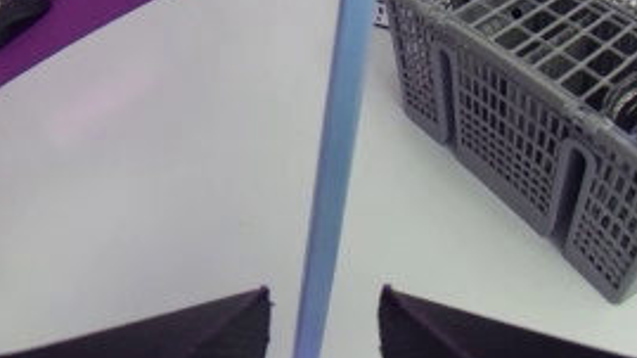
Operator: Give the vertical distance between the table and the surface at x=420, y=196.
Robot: 0 mm
